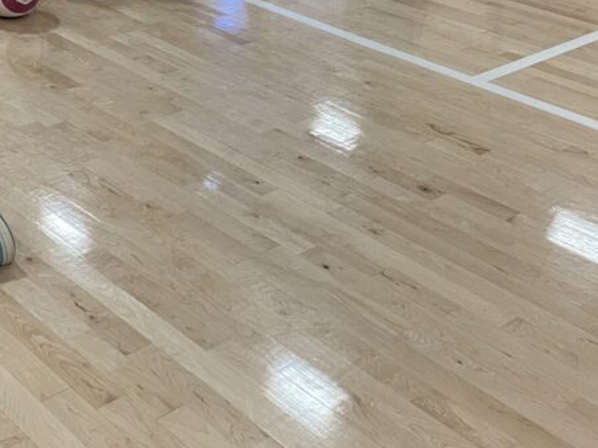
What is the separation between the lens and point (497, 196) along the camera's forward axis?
272 cm

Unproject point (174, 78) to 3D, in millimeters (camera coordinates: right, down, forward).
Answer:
(-406, -473, 3313)

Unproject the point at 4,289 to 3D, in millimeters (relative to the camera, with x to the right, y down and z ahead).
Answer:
(-646, 143, 2258)

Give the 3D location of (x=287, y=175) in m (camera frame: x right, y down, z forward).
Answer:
(-0.03, -0.13, 2.78)

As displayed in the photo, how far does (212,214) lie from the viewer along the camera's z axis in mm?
2578

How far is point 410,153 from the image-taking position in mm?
2924

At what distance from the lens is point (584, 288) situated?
2.36 meters

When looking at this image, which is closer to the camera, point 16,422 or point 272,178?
point 16,422

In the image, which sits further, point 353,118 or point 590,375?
point 353,118

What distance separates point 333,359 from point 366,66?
5.24ft

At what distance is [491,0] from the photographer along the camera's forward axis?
4.18 metres

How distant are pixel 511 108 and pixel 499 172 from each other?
47 cm

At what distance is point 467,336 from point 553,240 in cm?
48

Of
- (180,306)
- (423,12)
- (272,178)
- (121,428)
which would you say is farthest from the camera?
(423,12)

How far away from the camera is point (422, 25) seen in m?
3.87

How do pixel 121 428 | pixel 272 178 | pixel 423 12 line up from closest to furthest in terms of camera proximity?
pixel 121 428
pixel 272 178
pixel 423 12

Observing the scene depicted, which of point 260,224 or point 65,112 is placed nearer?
point 260,224

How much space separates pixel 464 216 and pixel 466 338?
0.52 meters

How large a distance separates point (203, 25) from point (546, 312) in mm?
1974

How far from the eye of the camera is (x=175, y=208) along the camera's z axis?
102 inches

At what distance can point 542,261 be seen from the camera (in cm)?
245

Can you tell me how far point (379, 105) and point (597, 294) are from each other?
109cm

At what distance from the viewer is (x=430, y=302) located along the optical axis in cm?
229
